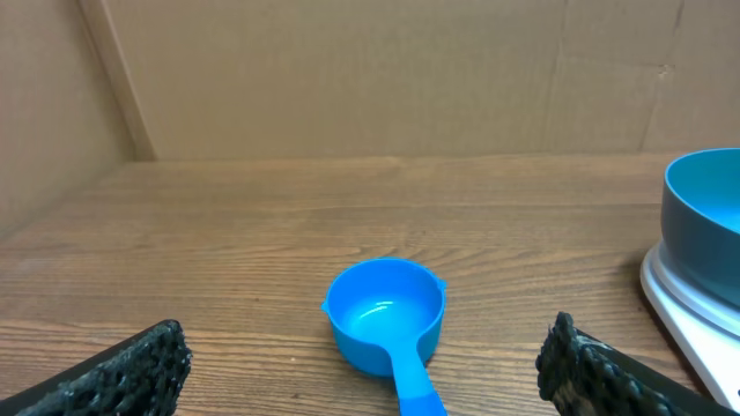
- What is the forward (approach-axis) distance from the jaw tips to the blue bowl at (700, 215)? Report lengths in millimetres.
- I'd say 145 mm.
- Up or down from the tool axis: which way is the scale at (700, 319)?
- In the gripper's own frame, the vertical direction toward the scale at (700, 319) is down.
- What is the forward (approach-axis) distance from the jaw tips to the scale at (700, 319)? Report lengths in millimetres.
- I'd say 133 mm.
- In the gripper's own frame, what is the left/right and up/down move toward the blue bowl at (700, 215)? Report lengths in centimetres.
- The gripper should go 21.4 cm right and 3.8 cm down.
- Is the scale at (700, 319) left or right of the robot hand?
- Looks like right.
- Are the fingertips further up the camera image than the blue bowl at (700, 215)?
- No.
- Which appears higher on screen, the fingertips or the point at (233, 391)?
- The fingertips are higher in the image.
